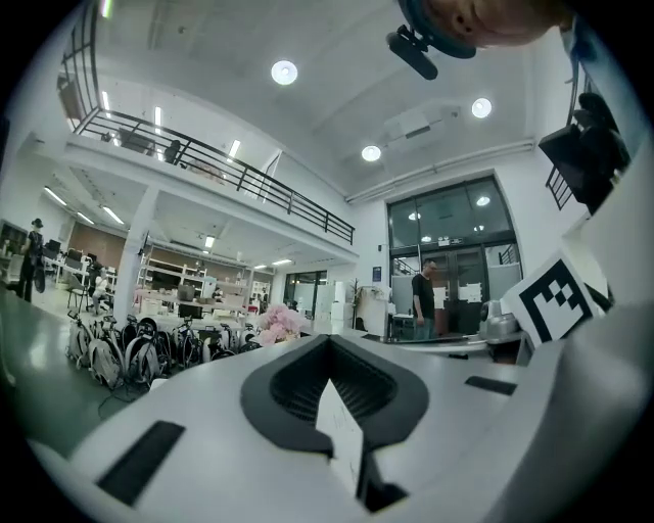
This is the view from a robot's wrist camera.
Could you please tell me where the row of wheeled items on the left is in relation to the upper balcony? Below the balcony, on the floor
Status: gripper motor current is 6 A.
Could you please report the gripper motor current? The gripper motor current is 6 A.
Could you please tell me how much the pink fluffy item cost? I'm sorry, but its cost can't be determined from the photo.
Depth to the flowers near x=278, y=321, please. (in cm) 37 cm
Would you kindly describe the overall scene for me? This is a wide fisheye view of a bright, high-ceilinged indoor space with white walls and an upper level behind a dark railing. A person in a dark top stands near a tall glass doorway, and part of another person's head with a cap is visible at the top. A pale surface with dark parts fills the foreground, and a black-and-white square marker is on the right.
